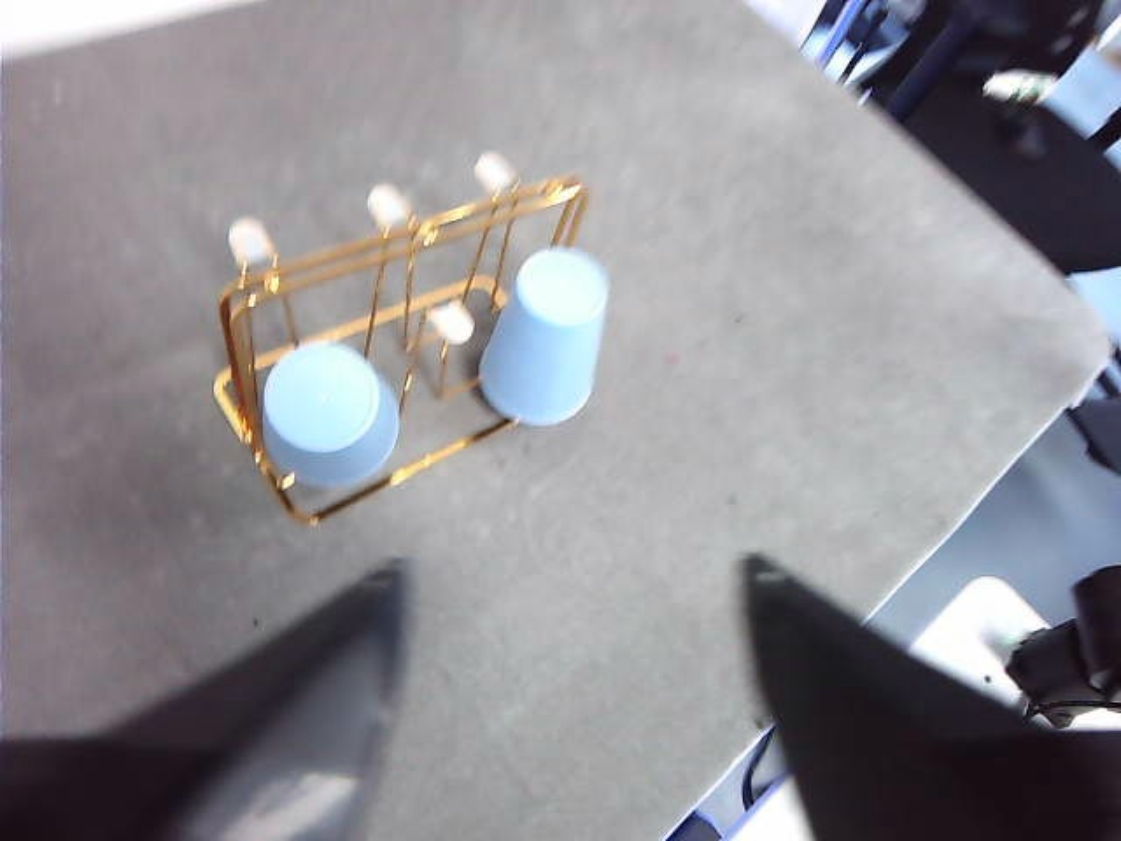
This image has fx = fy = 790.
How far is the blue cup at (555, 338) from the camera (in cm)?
51.2
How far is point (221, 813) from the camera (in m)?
0.077
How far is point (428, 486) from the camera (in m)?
0.566
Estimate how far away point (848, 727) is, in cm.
9.4
